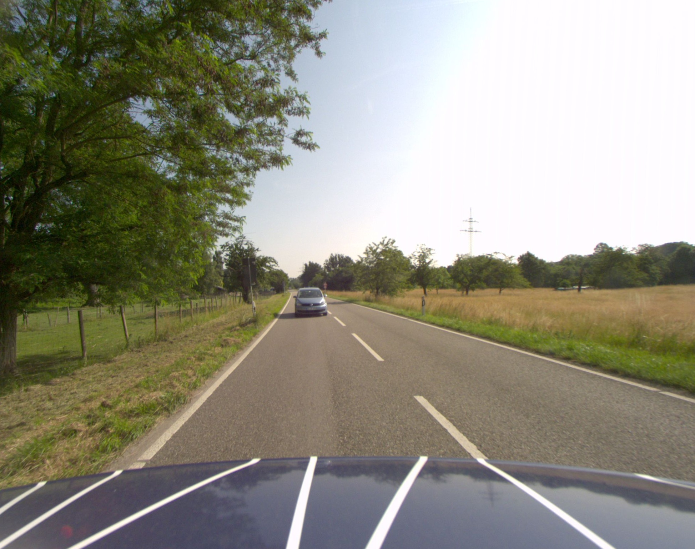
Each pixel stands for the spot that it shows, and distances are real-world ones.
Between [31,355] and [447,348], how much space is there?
642 inches

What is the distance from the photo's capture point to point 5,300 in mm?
8104

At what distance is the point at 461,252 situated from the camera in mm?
51809

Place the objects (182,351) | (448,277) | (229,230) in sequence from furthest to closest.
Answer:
(448,277) > (229,230) > (182,351)

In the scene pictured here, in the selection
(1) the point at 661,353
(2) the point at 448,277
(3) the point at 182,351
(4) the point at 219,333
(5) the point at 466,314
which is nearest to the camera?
(1) the point at 661,353

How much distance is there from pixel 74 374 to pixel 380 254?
29.6 m

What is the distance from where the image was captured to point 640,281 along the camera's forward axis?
281 ft

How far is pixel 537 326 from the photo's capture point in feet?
33.1

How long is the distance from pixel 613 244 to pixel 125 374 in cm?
10327

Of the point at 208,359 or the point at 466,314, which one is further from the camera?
the point at 466,314

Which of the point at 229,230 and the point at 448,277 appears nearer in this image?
the point at 229,230

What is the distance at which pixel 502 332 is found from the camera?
989 cm

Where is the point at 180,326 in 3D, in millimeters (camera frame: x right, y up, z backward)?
(-7592, -2350, -13825)

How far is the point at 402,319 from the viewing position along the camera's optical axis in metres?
14.7

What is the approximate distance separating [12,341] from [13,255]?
3258mm

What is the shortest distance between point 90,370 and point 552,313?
26.0m

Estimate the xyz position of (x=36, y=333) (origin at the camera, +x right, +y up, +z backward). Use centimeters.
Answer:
(-2130, -400, -1990)

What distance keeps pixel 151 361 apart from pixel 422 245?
44.1 m

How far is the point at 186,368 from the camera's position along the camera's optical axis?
626cm

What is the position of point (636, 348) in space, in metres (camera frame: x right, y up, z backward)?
(5.90, -1.55, -7.29)

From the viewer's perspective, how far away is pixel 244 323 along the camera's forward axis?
42.9ft

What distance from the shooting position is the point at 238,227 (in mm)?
10832
